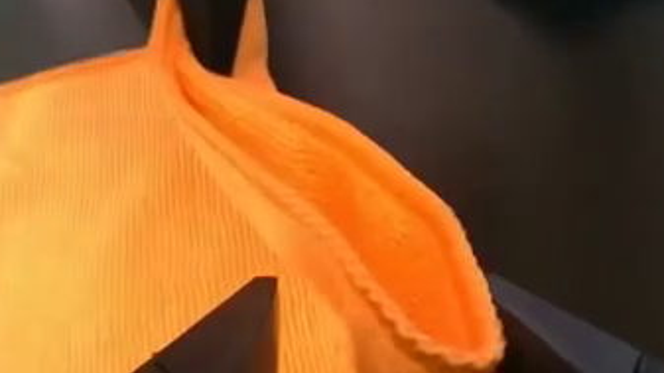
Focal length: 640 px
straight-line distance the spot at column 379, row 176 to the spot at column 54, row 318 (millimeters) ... 102
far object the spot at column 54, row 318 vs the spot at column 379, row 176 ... spot at column 54, row 318
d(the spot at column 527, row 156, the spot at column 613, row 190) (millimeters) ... 25
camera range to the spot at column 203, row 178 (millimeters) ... 184
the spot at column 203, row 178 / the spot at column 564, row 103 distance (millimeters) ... 110
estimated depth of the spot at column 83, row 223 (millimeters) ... 185
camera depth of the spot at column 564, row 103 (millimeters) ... 193
